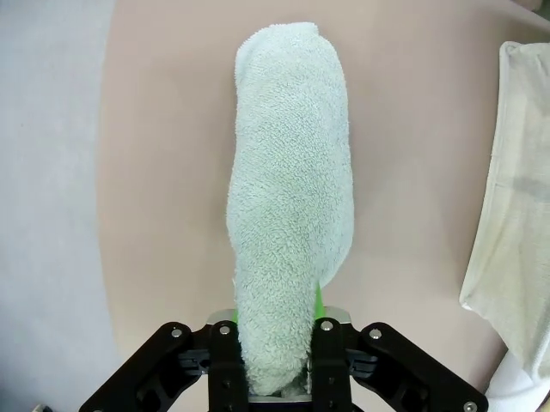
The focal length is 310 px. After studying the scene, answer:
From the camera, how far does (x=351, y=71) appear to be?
239mm

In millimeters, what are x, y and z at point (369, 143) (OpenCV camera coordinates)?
(81, -56, 253)

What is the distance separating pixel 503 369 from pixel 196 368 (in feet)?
1.295

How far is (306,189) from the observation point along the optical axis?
0.138 meters

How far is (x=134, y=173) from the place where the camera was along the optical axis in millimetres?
284

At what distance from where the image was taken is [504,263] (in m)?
0.208

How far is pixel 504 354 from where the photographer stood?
0.292m

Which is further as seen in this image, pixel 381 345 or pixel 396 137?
pixel 396 137

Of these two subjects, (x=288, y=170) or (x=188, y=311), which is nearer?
(x=288, y=170)

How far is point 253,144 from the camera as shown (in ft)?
0.504

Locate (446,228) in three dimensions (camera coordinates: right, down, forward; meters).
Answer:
(0.163, 0.018, 0.262)

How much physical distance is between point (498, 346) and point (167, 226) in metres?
0.416

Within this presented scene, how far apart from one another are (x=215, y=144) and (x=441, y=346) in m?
0.325

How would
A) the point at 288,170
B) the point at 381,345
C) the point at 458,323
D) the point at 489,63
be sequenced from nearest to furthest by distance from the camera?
1. the point at 381,345
2. the point at 288,170
3. the point at 489,63
4. the point at 458,323

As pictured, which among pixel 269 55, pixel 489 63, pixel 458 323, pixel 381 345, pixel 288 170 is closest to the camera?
pixel 381 345

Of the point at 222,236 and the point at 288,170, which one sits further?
the point at 222,236

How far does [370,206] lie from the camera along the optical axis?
0.874ft

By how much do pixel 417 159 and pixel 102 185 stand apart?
30.8 centimetres

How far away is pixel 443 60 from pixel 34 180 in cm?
100.2

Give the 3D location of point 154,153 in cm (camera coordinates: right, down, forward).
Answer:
(-11.3, -5.4, 27.7)

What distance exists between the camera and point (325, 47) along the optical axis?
195 mm

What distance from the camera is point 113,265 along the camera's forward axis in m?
0.315

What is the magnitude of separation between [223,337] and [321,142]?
104 millimetres
